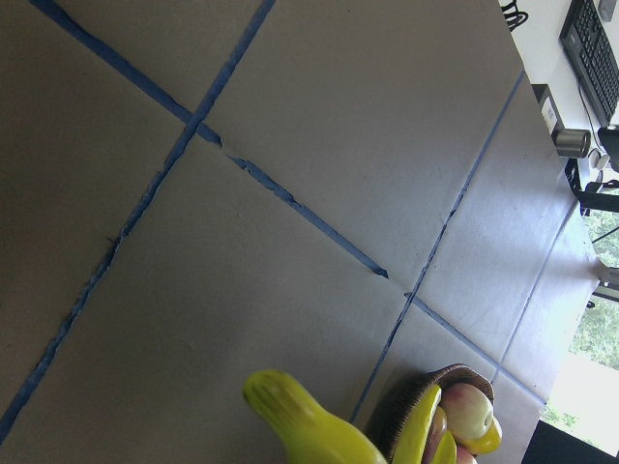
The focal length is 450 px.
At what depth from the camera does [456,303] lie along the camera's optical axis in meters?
0.71

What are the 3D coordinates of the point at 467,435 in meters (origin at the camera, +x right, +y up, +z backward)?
(0.239, -0.305, -0.682)

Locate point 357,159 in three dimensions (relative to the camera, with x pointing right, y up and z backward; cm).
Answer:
(5.1, 8.2, -48.8)

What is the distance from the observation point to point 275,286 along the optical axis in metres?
0.45

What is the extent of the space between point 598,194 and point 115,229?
3.721ft

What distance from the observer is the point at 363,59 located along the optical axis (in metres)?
0.46

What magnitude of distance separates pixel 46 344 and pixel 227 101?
22.8 centimetres

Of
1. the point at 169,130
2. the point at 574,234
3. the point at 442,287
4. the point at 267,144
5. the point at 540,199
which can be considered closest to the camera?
the point at 169,130

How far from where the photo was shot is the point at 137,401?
0.38 m

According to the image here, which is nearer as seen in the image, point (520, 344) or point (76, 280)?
point (76, 280)

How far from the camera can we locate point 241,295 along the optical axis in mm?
424

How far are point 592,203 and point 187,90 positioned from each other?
1079 millimetres

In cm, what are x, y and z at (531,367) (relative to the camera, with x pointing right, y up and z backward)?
(50.3, -30.3, -102.0)

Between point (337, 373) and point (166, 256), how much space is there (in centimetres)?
28.0

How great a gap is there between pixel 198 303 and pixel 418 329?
36.9cm

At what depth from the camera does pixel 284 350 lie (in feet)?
1.57

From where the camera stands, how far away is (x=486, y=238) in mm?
731

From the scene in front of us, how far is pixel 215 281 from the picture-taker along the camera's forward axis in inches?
15.78

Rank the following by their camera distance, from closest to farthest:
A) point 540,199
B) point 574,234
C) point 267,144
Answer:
1. point 267,144
2. point 540,199
3. point 574,234

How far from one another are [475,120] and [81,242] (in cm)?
52.7

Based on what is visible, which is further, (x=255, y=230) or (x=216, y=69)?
(x=255, y=230)

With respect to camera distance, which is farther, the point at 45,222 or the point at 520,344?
the point at 520,344

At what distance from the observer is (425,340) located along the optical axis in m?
0.67
